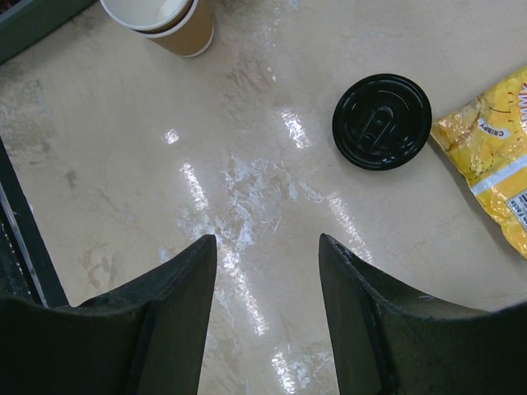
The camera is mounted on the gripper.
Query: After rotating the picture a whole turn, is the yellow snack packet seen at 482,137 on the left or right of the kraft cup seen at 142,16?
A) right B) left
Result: A
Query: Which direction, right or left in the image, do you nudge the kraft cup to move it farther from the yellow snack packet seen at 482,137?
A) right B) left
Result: B
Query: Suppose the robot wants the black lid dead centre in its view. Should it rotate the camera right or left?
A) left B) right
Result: B
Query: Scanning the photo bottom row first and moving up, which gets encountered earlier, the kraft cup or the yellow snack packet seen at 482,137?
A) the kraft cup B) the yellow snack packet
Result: B
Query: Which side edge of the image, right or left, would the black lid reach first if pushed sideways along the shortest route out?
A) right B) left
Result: A
